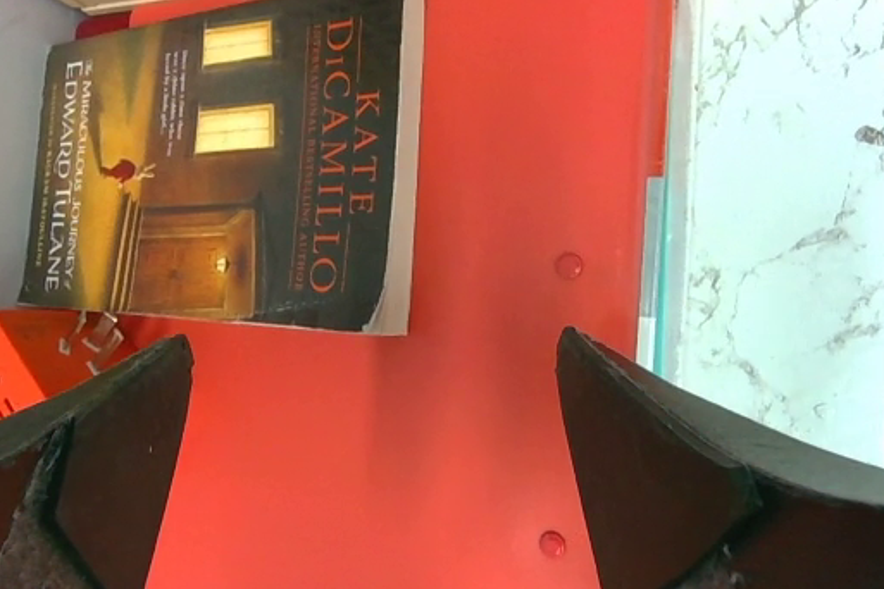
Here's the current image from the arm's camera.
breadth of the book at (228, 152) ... 12.5cm
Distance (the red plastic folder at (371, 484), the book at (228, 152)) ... 13.8cm
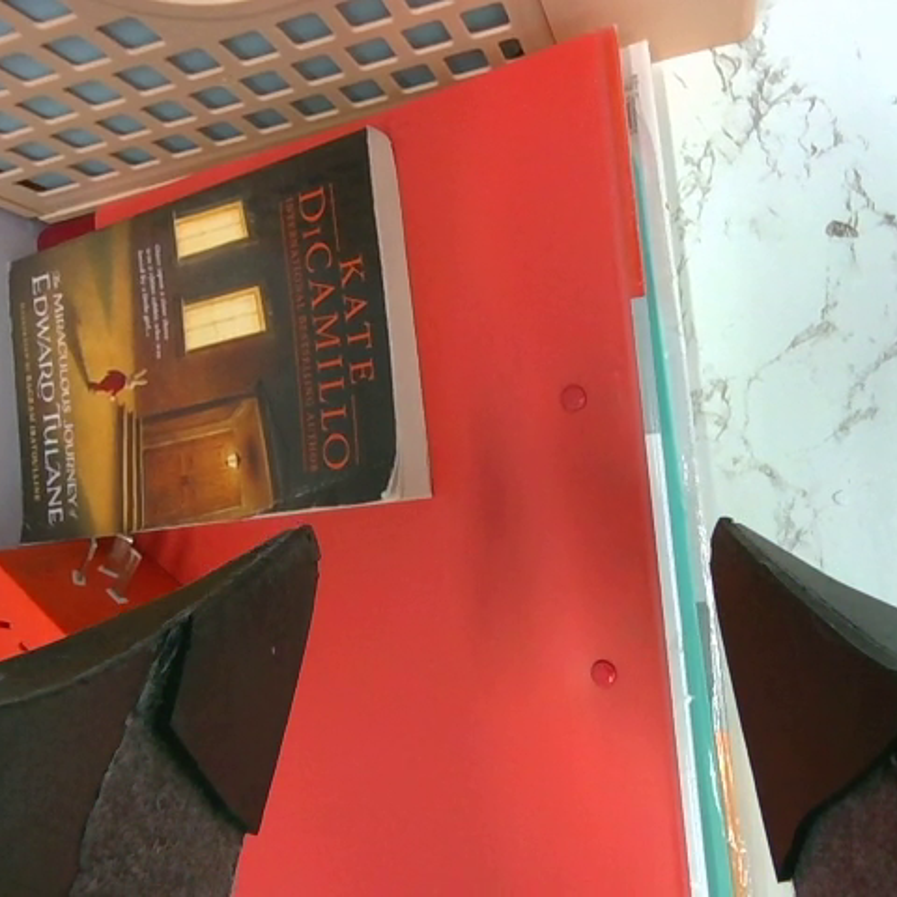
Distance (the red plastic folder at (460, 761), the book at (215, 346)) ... 17.6cm
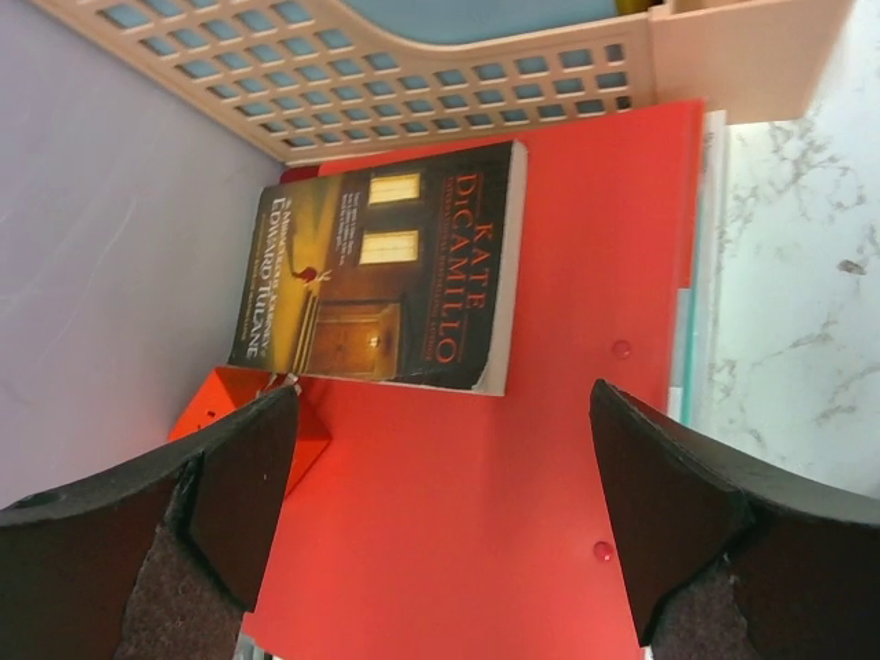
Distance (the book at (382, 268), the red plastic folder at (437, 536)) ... 14.6cm
